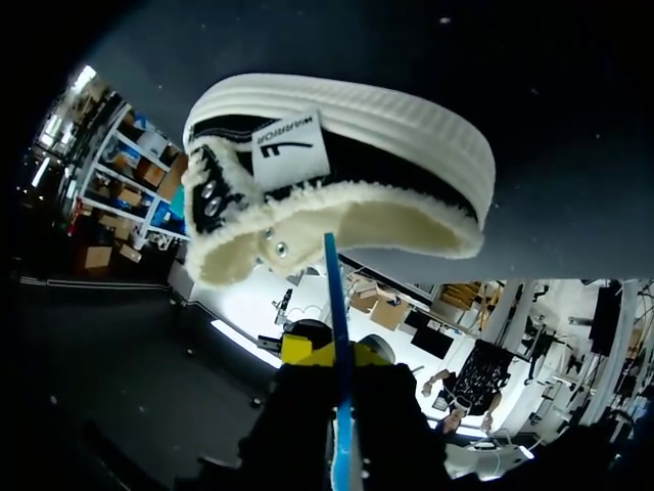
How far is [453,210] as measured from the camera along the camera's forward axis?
7.3 cm

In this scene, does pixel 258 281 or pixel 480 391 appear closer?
pixel 480 391

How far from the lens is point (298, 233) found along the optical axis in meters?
0.157

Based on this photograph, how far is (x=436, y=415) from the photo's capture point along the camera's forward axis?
274.2 cm

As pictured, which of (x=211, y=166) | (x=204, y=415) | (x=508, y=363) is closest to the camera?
(x=211, y=166)

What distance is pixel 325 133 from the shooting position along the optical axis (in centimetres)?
8.0

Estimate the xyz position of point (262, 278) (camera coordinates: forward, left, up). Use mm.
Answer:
(3474, 1341, -287)

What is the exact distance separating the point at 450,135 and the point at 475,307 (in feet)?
11.570

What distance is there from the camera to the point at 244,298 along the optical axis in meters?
3.484

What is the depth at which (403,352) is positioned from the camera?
299.1 centimetres

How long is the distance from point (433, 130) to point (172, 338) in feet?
15.312

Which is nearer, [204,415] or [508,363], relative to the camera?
[508,363]

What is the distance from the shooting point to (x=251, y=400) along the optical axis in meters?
2.710

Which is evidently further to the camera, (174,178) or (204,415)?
(204,415)

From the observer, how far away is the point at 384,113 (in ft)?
0.241

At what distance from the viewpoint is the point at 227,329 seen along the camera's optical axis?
3.370 m

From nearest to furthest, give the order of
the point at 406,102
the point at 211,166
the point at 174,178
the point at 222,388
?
1. the point at 406,102
2. the point at 211,166
3. the point at 174,178
4. the point at 222,388

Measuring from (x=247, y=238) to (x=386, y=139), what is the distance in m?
0.117

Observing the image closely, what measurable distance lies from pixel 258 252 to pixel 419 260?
265 mm

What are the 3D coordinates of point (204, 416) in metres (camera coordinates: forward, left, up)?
(2.122, 2.075, -2.359)

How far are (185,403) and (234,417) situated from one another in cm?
83.3

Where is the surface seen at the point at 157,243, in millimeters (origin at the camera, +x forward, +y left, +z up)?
(2456, 2887, 283)

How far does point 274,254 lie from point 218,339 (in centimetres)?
403.2
